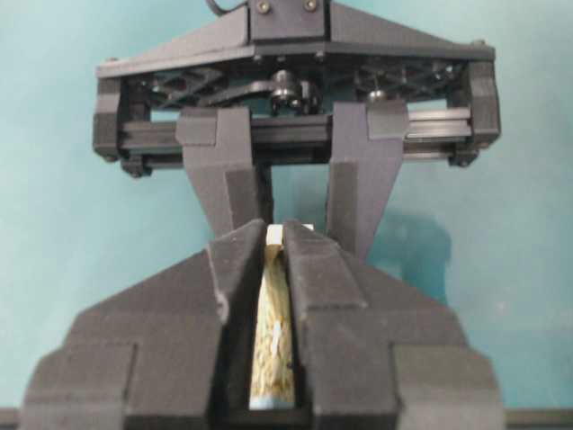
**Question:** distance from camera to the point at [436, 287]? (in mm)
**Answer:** approx. 237mm

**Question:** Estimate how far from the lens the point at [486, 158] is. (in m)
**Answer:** approx. 0.285m

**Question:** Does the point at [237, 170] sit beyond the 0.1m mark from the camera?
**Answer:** yes

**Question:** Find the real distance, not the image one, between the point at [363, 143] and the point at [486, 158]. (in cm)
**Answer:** approx. 11.0cm

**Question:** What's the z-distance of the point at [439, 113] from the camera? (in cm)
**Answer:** approx. 21.2cm

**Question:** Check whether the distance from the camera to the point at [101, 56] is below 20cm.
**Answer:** no

